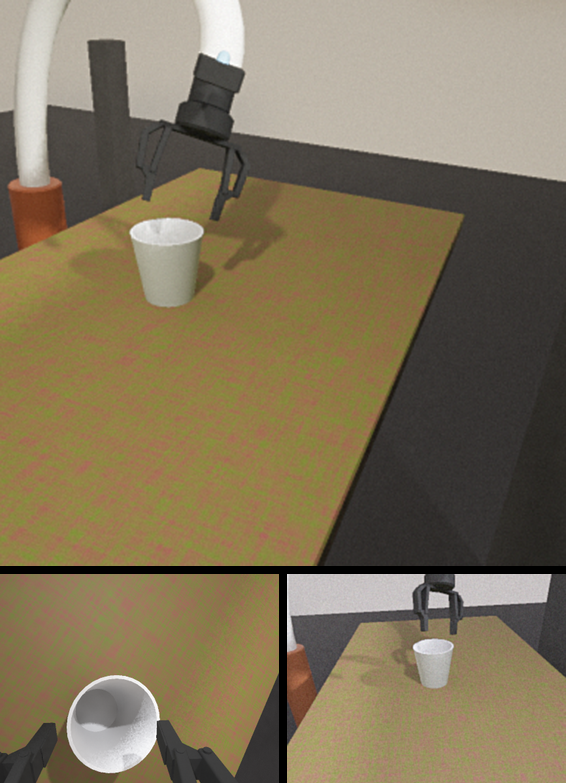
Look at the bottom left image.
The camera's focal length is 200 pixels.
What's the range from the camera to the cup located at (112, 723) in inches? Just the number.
10.4
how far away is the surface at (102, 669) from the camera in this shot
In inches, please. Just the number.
10.4
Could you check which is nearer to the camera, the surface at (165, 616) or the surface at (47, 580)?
surface at (47, 580)
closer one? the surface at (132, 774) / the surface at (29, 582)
surface at (29, 582)
